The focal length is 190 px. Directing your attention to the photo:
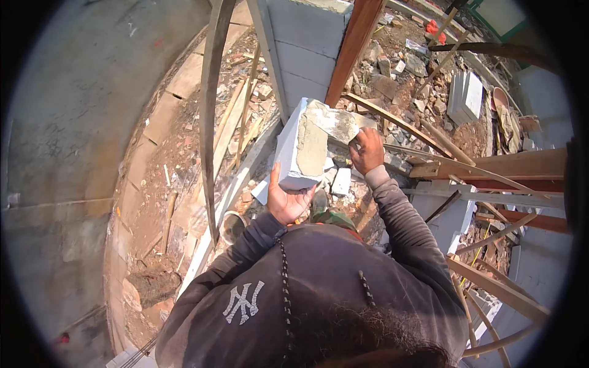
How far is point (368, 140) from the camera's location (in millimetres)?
449

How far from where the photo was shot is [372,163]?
0.455 m

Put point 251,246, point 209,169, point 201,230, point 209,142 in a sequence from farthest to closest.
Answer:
point 201,230
point 209,169
point 209,142
point 251,246

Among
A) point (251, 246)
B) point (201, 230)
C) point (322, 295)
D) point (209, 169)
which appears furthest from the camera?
point (201, 230)

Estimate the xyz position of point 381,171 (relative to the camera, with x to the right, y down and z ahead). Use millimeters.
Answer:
(243, -36, 462)

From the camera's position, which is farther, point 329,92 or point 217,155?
point 217,155

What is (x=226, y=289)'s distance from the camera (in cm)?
24.4

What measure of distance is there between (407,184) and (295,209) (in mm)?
1283

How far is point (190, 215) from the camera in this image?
143.6cm

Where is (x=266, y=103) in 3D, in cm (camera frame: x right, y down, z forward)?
(-22.0, -75.5, 163.6)

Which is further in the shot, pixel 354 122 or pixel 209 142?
pixel 209 142

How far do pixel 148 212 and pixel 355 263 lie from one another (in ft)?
7.298

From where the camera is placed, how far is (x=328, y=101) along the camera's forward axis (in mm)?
759

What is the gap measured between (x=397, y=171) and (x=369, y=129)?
1.069 metres

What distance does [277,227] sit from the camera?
0.438 m

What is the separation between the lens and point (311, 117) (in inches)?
16.12

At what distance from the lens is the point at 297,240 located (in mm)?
366

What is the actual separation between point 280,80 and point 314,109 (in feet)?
1.577

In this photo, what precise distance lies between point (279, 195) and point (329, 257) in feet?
0.702

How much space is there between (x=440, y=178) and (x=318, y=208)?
869 mm

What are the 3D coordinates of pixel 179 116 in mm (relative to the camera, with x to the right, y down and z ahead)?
(-1230, -757, 1736)

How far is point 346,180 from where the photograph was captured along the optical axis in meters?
1.412
